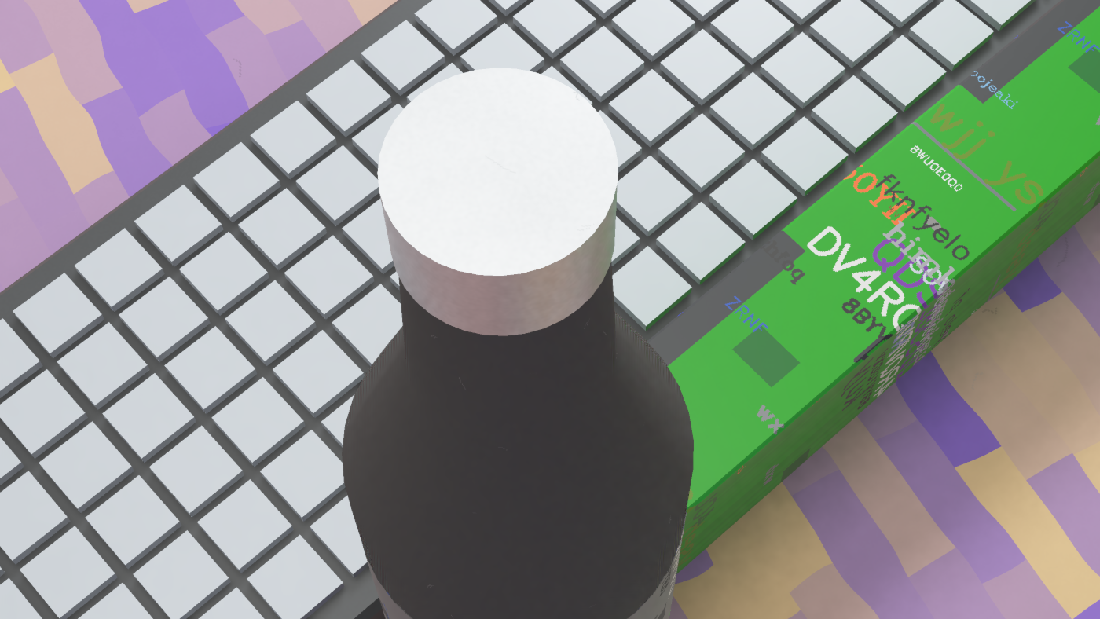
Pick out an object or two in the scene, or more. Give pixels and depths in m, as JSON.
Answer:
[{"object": "bottle", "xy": [513, 374], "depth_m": 0.247}]

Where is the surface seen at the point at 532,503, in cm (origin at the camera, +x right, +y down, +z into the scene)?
(-0.3, 2.9, 27.8)

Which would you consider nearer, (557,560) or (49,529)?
(557,560)

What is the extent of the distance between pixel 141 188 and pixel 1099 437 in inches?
10.21

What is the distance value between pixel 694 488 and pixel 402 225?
0.196m

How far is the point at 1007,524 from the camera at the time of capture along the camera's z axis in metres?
0.449

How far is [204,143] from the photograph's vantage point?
19.08 inches

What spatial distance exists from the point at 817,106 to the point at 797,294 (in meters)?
0.076

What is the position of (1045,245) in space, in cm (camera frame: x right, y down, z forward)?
(12.9, -1.7, 47.6)

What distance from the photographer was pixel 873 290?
1.403ft

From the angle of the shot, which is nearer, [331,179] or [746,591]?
[746,591]

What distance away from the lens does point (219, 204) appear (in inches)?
18.56

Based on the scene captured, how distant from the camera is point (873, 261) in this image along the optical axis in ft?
1.414

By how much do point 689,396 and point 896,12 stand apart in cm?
14.2

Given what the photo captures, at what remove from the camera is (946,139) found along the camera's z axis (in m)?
0.446

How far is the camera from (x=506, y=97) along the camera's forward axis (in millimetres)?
232

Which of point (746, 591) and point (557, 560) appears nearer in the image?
point (557, 560)

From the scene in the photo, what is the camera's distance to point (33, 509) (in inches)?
17.13
